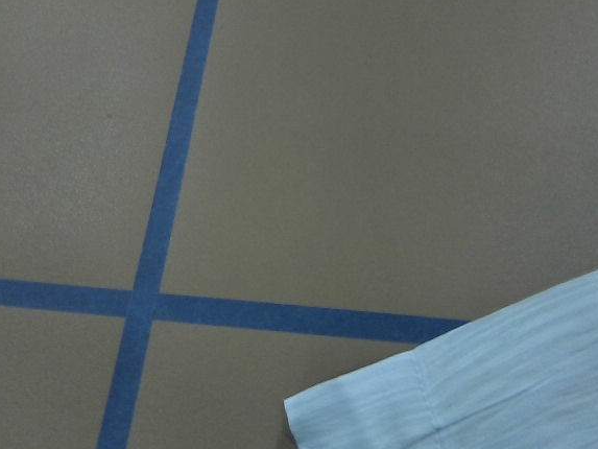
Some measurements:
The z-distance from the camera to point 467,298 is 17.6 centimetres.
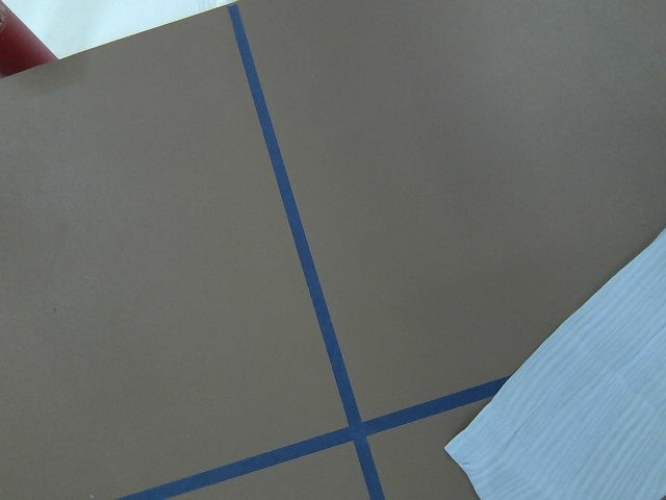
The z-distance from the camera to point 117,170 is 42.5 centimetres.
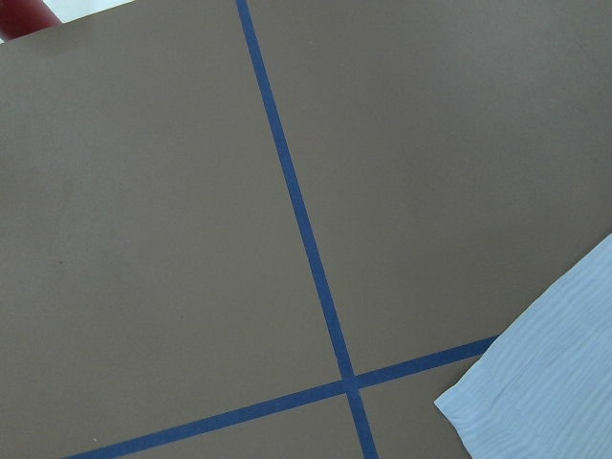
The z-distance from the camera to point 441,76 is 38.9 centimetres.
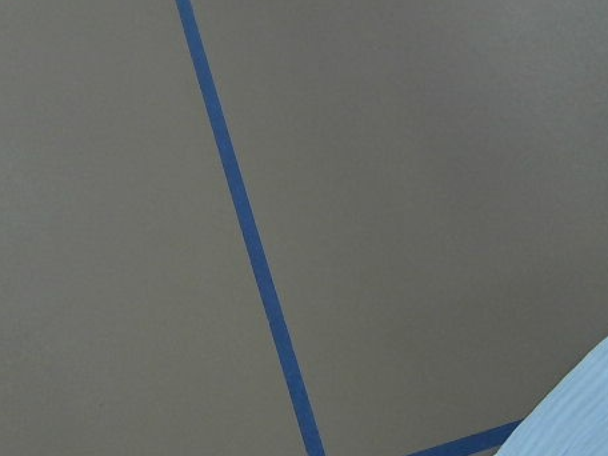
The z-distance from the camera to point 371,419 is 35.5 centimetres.
